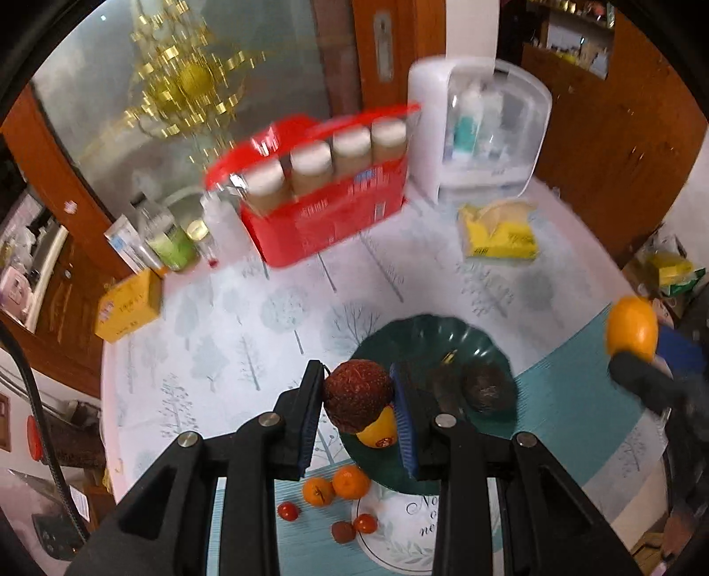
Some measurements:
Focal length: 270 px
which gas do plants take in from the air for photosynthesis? carbon dioxide
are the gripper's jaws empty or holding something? holding something
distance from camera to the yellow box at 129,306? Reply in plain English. I'd estimate 41.2 centimeters.
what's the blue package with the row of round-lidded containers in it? the package holding the round-lidded containers is actually red, not blue.
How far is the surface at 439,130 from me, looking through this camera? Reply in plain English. Close to 35.3 centimeters.
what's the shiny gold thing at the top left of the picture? a tinsel decoration
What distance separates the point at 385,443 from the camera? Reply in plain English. Roughly 28.0 centimeters from the viewpoint.
